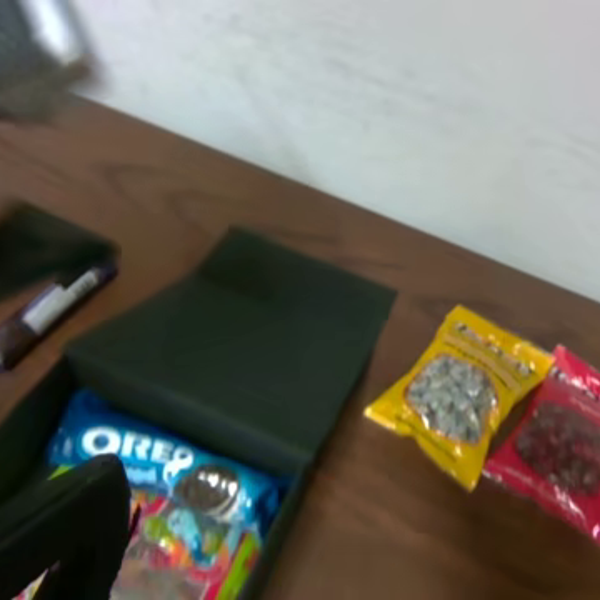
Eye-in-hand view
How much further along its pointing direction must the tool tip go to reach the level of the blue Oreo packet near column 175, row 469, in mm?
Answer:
227 mm
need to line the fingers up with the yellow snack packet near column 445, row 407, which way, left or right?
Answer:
Right
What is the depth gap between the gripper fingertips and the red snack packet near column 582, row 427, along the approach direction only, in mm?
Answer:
326 mm
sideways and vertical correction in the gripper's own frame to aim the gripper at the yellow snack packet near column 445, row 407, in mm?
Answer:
Right 53 mm and down 215 mm
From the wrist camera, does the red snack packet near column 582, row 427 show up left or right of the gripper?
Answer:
Right
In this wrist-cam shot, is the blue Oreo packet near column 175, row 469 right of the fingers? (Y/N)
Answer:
N
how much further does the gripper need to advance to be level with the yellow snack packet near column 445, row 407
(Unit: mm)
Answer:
323 mm
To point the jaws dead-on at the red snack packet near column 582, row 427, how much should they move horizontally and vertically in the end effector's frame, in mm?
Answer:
Right 178 mm and down 239 mm
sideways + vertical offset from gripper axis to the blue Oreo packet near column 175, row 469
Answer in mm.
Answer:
Left 150 mm and down 201 mm
